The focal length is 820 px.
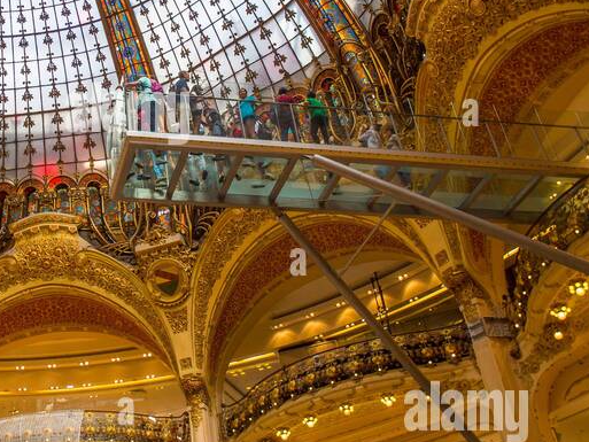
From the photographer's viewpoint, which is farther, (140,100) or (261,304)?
(261,304)

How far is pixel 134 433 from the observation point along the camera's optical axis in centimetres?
2146

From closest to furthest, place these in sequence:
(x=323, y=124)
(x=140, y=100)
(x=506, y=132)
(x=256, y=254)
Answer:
1. (x=140, y=100)
2. (x=323, y=124)
3. (x=506, y=132)
4. (x=256, y=254)

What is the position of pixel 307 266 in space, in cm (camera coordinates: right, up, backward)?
(24, -123, -2297)

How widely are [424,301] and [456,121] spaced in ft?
21.6

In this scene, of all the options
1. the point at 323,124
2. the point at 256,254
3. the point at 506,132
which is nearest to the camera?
the point at 323,124

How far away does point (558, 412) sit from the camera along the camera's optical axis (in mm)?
19566

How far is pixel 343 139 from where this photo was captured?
1820 cm

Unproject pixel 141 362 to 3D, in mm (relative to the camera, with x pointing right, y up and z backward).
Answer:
(-4908, -4511, -25923)

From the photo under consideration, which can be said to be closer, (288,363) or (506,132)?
(506,132)

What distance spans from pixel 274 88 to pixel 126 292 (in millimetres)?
7235

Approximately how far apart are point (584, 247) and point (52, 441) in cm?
1340

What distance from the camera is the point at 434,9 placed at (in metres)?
18.3

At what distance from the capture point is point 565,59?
1837cm

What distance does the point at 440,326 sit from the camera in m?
22.3

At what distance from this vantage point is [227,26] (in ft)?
76.5

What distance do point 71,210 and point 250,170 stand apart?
40.0 feet

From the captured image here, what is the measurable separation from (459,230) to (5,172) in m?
13.9

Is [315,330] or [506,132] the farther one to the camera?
[315,330]

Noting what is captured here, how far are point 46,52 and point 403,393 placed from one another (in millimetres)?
14141

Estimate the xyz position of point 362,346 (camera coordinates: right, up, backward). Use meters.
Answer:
(1.48, -2.94, -20.31)

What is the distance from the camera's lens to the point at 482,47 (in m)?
18.2

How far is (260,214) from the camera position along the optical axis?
21.9 meters
